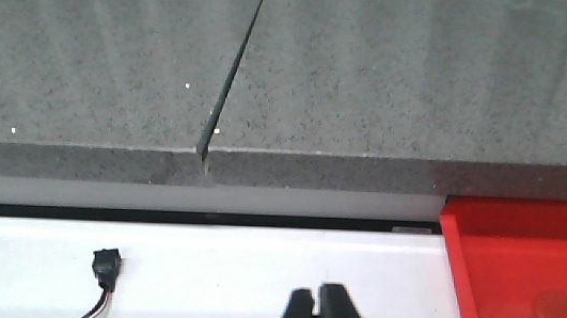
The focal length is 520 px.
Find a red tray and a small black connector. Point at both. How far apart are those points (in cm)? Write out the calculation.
Red tray: pixel (514, 249), depth ~ 48.4 cm
Small black connector: pixel (108, 259), depth ~ 45.4 cm
Difference across the image ~ 36.0 cm
Depth difference = 48.4 - 45.4 = 3.0 cm
Straight-line distance = sqrt(difference across the image**2 + depth difference**2) = sqrt(36.0**2 + 3.0**2) = 36.1 cm
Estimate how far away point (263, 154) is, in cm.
44.4
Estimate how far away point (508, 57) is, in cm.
58.9
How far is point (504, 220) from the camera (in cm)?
48.4
